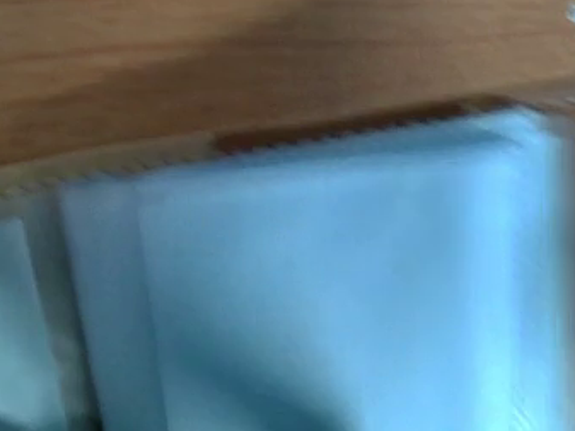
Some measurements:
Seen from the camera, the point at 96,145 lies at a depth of 3.8 in.
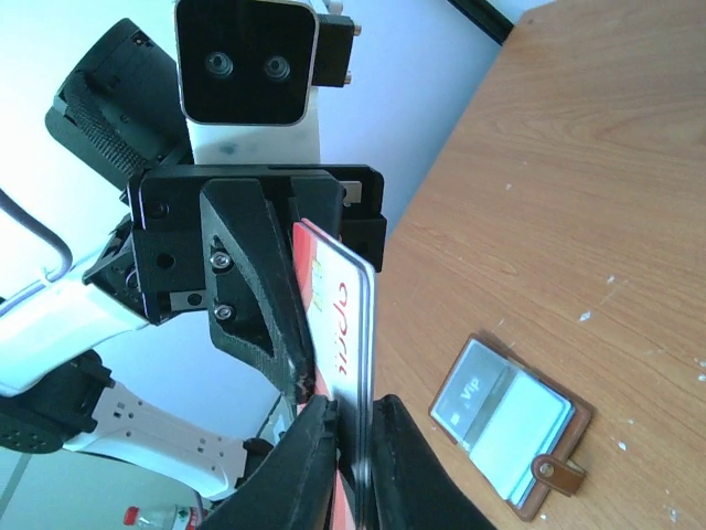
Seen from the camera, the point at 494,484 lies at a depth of 14.4 in.
